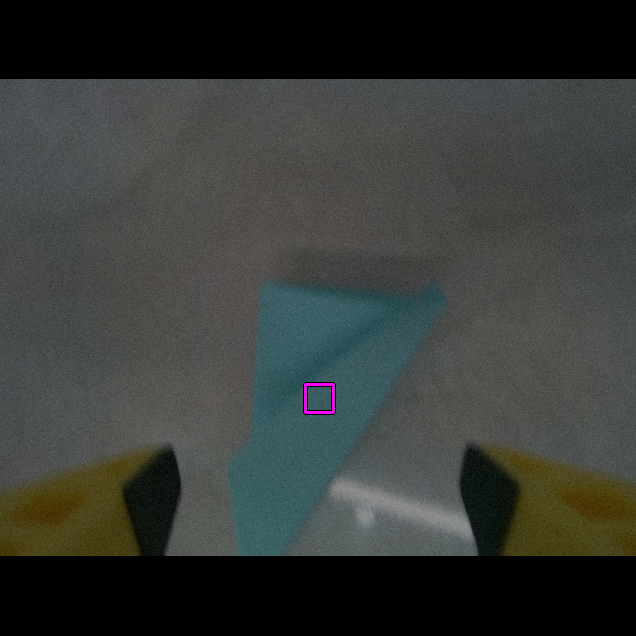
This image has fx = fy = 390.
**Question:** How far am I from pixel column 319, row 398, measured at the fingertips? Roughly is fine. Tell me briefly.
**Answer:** About 9 cm from pixel column 319, row 398.

